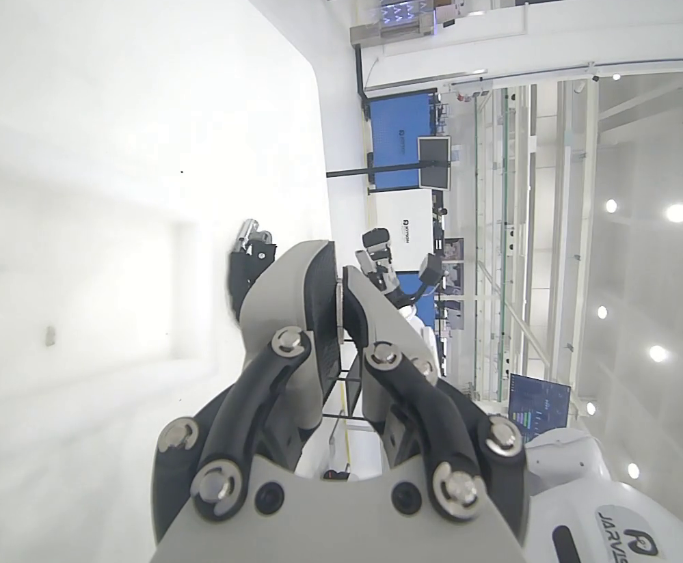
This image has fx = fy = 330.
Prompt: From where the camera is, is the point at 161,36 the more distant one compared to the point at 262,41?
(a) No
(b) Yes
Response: a

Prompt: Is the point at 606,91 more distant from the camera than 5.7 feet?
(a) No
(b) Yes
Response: b

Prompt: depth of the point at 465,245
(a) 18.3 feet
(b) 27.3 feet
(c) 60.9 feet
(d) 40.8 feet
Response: a

